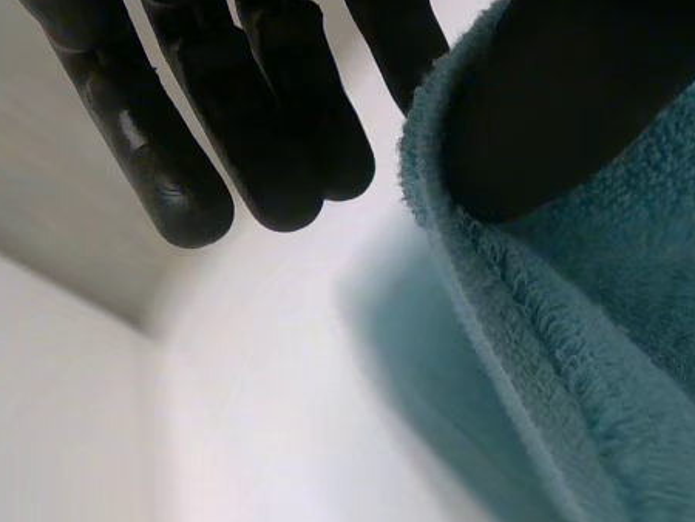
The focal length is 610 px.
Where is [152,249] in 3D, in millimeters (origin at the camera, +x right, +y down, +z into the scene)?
(-212, -13, 661)

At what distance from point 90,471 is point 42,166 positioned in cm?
31.7

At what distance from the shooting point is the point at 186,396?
48.9cm

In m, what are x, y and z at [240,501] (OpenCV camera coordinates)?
(-0.063, 0.140, 0.359)

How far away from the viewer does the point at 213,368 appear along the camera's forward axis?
0.478 m

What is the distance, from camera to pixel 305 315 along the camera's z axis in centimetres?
42.0

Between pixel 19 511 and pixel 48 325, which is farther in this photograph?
pixel 48 325

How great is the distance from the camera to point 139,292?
26.54 inches

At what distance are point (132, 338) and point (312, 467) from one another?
369 millimetres

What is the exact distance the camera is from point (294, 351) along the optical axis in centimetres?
40.5

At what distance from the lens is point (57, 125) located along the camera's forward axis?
1.915 ft

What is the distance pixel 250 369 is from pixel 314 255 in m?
0.095

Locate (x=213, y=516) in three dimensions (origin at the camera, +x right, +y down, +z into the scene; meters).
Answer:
(-0.080, 0.154, 0.371)

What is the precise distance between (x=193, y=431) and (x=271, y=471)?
0.117m

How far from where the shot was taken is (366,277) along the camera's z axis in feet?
1.287

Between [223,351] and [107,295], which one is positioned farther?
[107,295]

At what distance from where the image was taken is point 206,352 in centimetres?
50.2

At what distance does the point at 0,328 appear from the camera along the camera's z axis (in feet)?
1.630

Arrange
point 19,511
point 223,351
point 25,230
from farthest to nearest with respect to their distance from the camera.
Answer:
1. point 25,230
2. point 223,351
3. point 19,511

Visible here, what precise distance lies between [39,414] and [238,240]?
23.0 cm

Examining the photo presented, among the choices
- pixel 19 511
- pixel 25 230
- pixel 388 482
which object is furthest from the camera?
pixel 25 230

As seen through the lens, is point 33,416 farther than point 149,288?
No
